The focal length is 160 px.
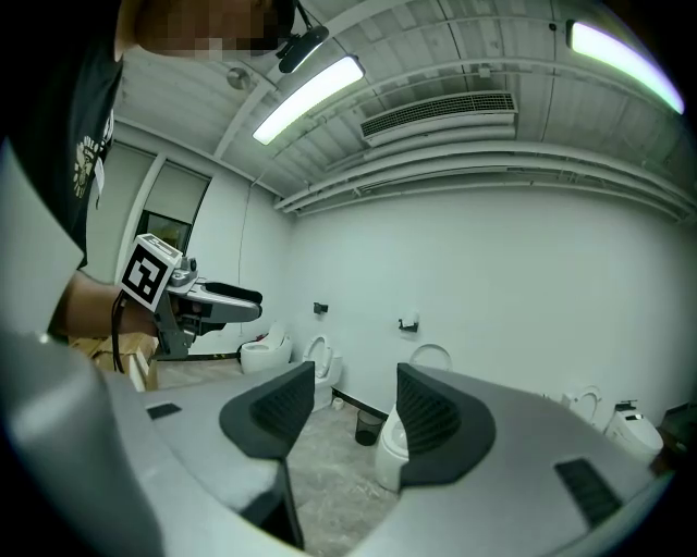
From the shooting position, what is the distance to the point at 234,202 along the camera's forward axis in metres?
2.007

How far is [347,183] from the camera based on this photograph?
1.795 meters

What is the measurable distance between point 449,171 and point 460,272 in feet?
3.479

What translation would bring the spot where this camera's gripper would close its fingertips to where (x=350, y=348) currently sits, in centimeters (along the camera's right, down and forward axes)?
(-1.5, 72.3, 171.7)

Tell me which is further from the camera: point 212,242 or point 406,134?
point 212,242

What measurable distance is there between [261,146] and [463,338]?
3082 millimetres

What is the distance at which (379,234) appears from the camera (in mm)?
1863

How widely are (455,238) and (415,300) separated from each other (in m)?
0.716

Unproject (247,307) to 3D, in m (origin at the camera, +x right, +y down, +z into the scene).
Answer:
(-0.140, 0.034, 0.198)

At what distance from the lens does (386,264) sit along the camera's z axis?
5.759 feet

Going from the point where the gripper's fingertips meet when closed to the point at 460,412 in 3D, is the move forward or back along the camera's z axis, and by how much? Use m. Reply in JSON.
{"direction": "back", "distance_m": 0.058}

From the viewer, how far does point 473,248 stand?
129.1 cm

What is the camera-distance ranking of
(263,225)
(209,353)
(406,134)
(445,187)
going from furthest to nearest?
(263,225) > (209,353) > (445,187) > (406,134)

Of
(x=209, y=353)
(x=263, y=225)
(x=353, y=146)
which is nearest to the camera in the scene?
(x=353, y=146)

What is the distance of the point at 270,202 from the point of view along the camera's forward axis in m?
2.481

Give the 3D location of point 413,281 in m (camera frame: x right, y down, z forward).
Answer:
(0.604, -0.005, 1.565)

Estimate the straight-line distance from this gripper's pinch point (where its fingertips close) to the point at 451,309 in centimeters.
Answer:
152.4

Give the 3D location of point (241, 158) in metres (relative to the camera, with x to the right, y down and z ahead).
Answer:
(-1.552, -1.734, 1.723)

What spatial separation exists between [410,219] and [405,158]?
631 millimetres

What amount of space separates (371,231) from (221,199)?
218.0 cm

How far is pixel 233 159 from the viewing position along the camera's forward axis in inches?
65.77

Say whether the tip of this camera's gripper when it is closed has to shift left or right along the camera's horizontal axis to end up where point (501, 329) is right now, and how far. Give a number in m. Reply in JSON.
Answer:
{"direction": "right", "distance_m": 1.244}

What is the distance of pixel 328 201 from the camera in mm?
2422

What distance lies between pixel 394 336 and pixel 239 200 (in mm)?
2820

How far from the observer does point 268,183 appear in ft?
6.998

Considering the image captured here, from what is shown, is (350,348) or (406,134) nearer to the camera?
(406,134)

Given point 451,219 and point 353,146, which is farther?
point 353,146
